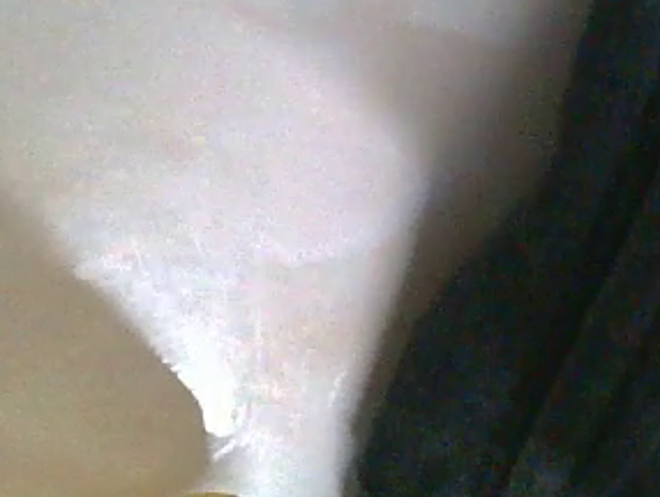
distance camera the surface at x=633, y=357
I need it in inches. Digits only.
4.0

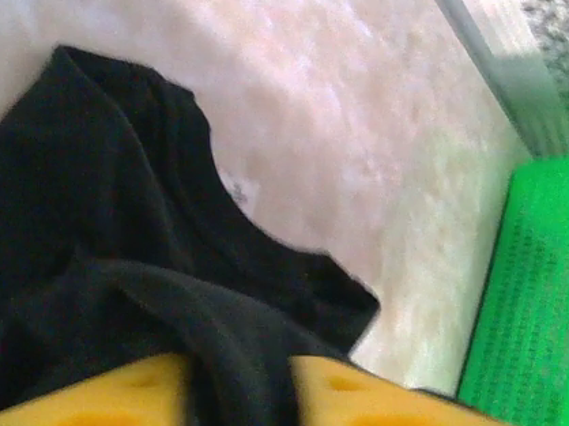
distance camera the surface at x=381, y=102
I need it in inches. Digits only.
13.7

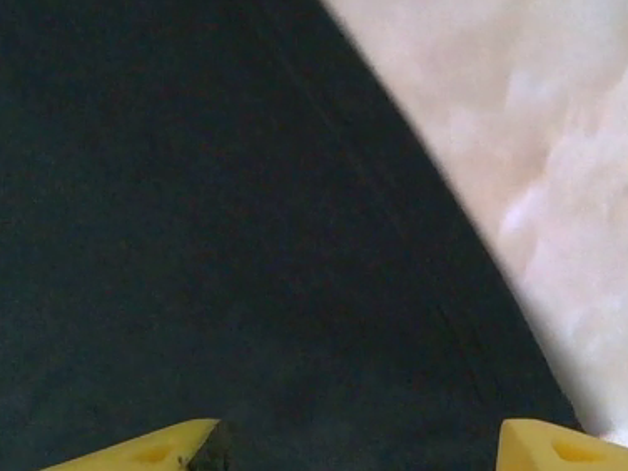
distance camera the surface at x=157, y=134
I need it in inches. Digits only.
9.0

